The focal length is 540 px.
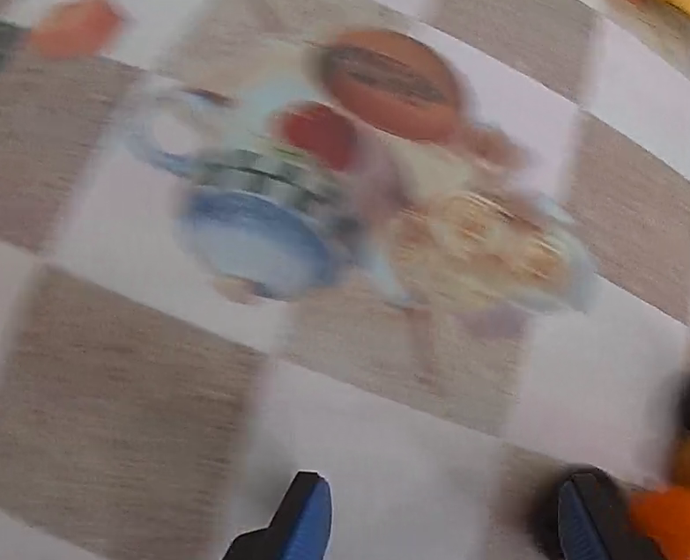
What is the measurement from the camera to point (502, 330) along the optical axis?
0.488 ft

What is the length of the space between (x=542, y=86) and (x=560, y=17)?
44mm

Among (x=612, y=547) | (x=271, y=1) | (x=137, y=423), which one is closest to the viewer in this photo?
(x=612, y=547)

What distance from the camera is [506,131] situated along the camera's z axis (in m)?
0.168

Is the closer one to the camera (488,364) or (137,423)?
(137,423)

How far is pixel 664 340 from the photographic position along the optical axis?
162mm

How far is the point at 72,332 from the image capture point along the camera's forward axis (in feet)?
0.401

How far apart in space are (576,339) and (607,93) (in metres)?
0.102

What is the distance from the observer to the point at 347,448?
13.0 cm

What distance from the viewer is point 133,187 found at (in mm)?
136

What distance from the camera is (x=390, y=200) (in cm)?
15.2

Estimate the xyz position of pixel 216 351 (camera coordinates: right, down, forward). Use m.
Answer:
(-0.032, 0.017, 0.130)

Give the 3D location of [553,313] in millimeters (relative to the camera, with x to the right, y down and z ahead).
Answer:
(62, 10, 154)

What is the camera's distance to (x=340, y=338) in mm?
138

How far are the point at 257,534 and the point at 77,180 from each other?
0.334 ft

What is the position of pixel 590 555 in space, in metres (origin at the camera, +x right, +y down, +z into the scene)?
(0.046, 0.053, 0.087)

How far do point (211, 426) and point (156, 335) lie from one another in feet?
0.085

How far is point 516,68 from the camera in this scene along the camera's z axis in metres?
0.177

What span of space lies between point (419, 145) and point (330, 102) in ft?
0.098

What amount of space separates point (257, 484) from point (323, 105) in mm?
106

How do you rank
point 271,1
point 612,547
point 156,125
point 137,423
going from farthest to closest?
1. point 271,1
2. point 156,125
3. point 137,423
4. point 612,547

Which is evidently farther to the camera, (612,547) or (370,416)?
(370,416)
